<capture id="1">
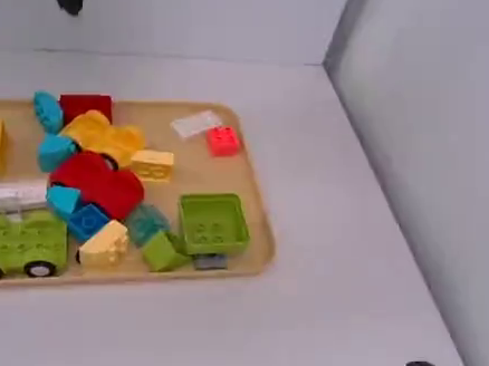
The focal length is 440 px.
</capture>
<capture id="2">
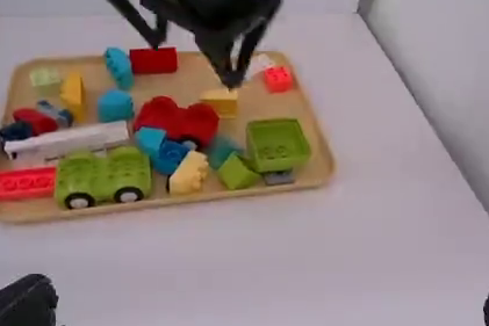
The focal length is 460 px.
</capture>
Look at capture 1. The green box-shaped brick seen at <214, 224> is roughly 67mm across.
